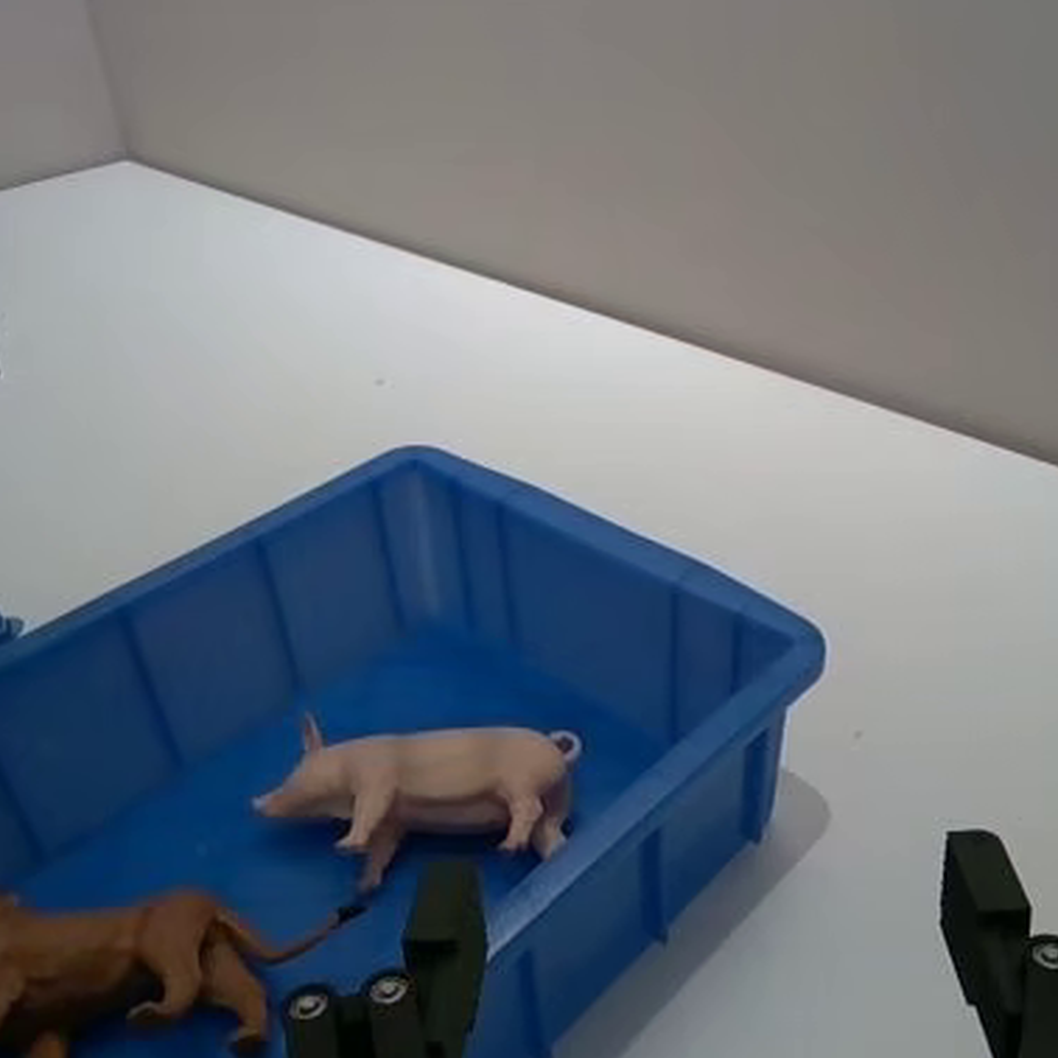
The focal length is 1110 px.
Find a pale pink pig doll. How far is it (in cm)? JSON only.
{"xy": [390, 787], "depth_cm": 31.8}
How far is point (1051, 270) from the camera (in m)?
0.482
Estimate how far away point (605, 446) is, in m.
0.526
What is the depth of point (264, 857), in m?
0.330
